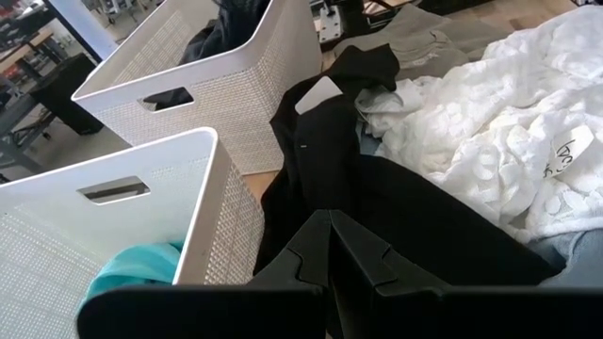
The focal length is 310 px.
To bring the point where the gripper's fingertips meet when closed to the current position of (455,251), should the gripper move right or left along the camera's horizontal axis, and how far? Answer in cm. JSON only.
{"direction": "right", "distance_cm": 10.2}

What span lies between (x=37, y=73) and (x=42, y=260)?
4.131 metres

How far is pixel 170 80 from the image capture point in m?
0.373

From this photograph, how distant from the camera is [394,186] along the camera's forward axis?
0.255 m

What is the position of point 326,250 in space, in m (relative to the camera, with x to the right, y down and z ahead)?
(0.005, 0.019, 0.073)

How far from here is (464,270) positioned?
0.720ft

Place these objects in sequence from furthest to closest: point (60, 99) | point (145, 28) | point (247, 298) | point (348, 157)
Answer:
point (60, 99) > point (145, 28) > point (348, 157) > point (247, 298)

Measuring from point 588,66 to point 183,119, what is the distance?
1.637 ft

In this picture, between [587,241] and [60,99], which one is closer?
[587,241]

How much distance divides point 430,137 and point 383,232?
0.366ft

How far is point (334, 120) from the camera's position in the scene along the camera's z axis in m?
0.282

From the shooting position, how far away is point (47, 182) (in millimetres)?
299

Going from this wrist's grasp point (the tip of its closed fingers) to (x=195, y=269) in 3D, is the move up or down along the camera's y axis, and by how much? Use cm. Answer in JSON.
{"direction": "down", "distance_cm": 3.7}

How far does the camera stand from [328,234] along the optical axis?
3.30 inches

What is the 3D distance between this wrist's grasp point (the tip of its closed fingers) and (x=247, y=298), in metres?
0.078

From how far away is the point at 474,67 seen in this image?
38.0cm

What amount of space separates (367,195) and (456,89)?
0.194 metres

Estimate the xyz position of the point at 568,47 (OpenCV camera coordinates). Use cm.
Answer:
(32.5, -15.3, 37.1)

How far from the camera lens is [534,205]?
221 mm

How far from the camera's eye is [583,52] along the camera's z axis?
357 mm

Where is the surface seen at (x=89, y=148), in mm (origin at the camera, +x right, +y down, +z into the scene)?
(-2066, -229, 2909)

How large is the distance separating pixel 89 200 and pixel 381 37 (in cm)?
52.6

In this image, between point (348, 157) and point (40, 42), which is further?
point (40, 42)

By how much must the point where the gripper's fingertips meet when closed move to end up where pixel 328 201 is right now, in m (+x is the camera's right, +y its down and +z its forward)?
(0.011, 0.006, 0.152)

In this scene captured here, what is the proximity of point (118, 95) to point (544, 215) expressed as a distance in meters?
0.479

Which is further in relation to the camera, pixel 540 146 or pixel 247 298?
pixel 540 146

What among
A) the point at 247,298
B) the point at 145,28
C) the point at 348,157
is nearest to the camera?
the point at 247,298
